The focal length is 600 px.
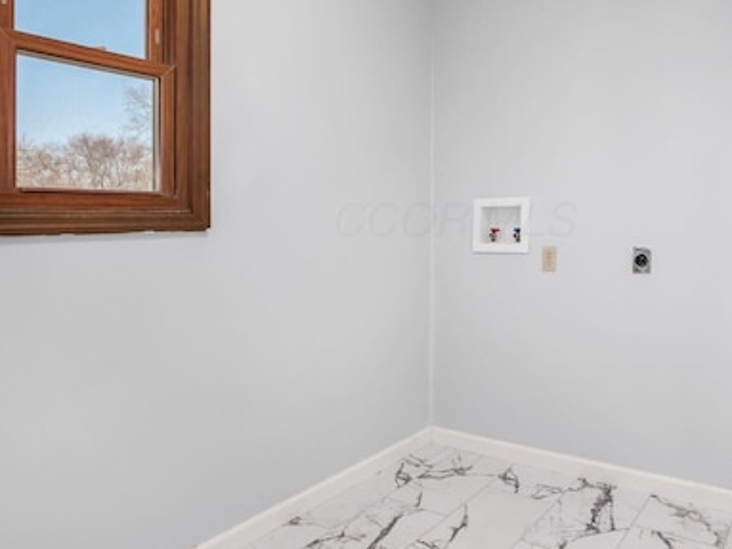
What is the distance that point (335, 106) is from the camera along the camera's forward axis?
2.56m

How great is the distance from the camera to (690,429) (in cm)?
235

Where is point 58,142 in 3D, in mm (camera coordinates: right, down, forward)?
(-873, -391, 1849)

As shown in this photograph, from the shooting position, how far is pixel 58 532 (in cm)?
189

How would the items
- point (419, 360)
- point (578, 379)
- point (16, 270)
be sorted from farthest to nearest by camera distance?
1. point (419, 360)
2. point (578, 379)
3. point (16, 270)

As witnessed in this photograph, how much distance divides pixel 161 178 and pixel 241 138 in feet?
1.05

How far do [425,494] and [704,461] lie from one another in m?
1.16

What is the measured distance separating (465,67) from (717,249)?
1508 mm

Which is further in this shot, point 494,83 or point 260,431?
point 494,83

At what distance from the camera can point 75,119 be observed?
1878mm

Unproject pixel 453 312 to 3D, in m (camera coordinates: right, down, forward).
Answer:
(0.47, 0.19, 3.11)

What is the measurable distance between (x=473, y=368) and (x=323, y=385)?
83cm

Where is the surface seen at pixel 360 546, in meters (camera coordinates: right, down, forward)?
(0.00, 0.96, 2.26)

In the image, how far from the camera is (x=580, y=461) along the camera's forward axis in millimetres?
2683

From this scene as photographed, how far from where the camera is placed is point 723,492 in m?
2.27

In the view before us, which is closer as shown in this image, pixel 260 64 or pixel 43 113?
pixel 43 113

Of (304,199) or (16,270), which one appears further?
(304,199)

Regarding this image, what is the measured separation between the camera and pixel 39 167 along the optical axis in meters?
1.81

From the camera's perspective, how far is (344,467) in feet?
9.03

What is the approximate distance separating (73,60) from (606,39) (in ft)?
6.69

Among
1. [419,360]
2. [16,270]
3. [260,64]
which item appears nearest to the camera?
[16,270]

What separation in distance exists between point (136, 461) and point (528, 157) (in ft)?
6.53

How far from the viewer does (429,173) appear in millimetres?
3122
